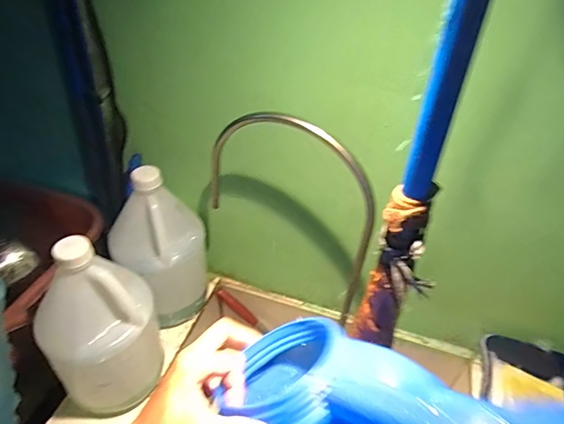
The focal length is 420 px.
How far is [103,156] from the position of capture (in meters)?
0.835

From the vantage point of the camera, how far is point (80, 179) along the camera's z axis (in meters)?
0.877

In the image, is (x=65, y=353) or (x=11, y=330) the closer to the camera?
(x=65, y=353)

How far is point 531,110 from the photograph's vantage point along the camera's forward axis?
476mm

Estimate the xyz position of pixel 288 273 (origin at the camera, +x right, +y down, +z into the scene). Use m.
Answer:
(0.012, 0.121, 0.819)

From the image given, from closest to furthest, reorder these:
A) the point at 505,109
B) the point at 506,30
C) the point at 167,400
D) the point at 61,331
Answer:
the point at 167,400 → the point at 506,30 → the point at 505,109 → the point at 61,331

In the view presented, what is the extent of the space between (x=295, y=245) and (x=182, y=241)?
8.13 inches

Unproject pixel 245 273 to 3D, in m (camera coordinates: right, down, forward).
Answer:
(-0.073, 0.125, 0.844)

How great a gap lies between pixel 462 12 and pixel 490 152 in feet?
1.106

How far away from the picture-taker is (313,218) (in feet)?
2.309

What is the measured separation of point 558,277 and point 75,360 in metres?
0.685

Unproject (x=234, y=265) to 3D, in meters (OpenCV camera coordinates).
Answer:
(-0.096, 0.106, 0.838)

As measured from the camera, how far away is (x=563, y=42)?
1.408ft

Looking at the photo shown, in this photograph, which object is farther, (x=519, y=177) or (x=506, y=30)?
(x=519, y=177)

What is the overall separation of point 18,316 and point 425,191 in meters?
0.619

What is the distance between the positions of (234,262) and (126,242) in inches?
9.12

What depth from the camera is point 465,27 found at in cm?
22.0

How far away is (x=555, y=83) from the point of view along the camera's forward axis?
0.457 meters

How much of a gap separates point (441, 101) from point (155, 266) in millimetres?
524

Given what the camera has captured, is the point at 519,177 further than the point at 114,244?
No

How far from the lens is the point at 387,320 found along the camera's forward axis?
38.0 cm

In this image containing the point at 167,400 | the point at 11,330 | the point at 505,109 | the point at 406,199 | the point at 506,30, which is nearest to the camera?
the point at 406,199

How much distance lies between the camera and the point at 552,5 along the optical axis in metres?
0.402
